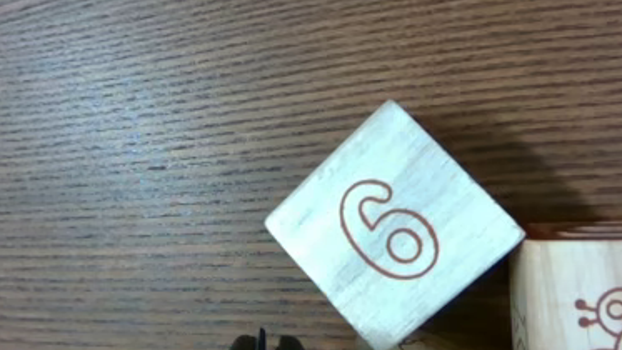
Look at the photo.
What is the Euclidean distance between the surface at (519, 19) and the surface at (52, 72) (millimeters)?
Answer:
around 114 mm
What's the camera depth reading for the surface at (406, 180) (millimeters)?
Answer:
around 87 mm
dist the surface at (82, 219) to the surface at (406, 180) (millimeters)?
Answer:
around 90 mm
